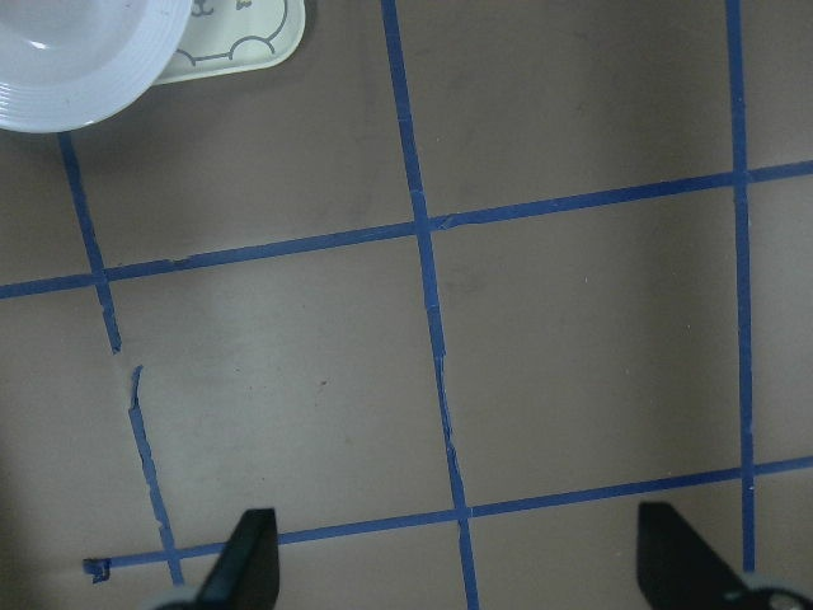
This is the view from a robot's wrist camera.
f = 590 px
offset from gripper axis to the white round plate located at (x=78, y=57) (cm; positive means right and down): -24, -21
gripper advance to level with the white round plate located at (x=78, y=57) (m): 0.27
